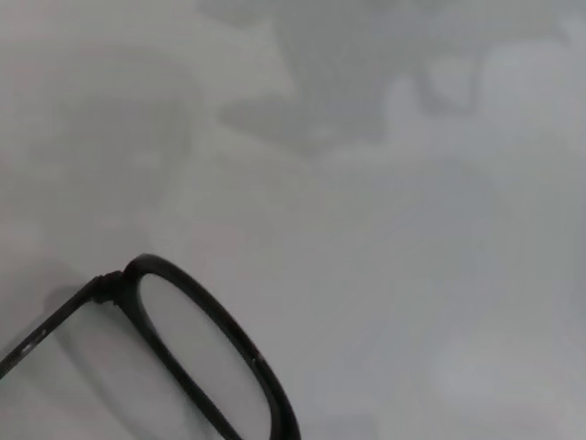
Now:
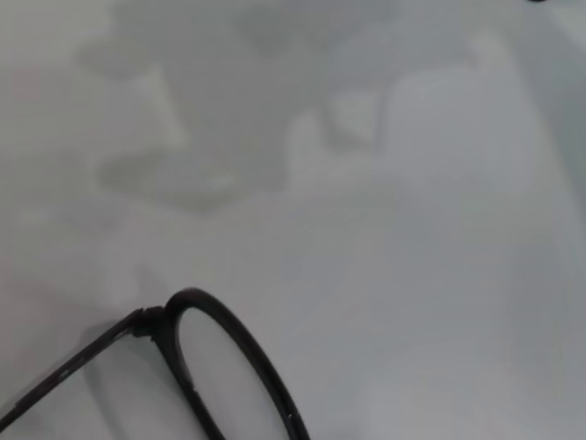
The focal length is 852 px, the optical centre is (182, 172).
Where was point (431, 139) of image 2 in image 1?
[520, 108]
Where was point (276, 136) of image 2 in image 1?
[375, 93]
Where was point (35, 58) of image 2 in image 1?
[160, 5]
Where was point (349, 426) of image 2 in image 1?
[434, 358]
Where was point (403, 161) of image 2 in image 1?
[492, 126]
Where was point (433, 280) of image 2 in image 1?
[517, 237]
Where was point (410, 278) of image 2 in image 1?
[495, 233]
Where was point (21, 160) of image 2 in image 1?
[147, 95]
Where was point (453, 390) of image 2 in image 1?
[531, 337]
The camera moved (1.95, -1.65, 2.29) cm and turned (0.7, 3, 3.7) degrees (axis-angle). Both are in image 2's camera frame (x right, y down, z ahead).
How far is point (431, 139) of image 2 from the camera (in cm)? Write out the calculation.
Same point in image 1: (520, 108)
Lens distortion: small
With the camera's turn undone = (520, 108) rotated by (-0.7, -3, -3.7) degrees = (465, 100)
Disparity in y = 100 - 139 = -39 px
Pixels from centre = 100 - 172 = -72 px
Depth = (focal length * move down - pixels from centre * move ahead) / disparity = (852 * (-1.65) - (-72) * 2.29) / (-39) = (-1405.8 - (-164.88)) / (-39) = -1240.92 / (-39) = 31.8 cm
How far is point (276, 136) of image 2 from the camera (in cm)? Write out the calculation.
Same point in image 1: (375, 93)
Lens distortion: small
With the camera's turn undone = (375, 93) rotated by (-0.7, -3, -3.7) degrees = (323, 94)
Disparity in x = 323 - 276 = 47 px
Pixels from centre = 323 - 182 = 141 px
Depth = (focal length * move right - pixels from centre * move ahead) / disparity = (852 * 1.95 - 141 * 2.29) / 47 = (1661.4 - 322.89) / 47 = 1338.51 / 47 = 28.5 cm
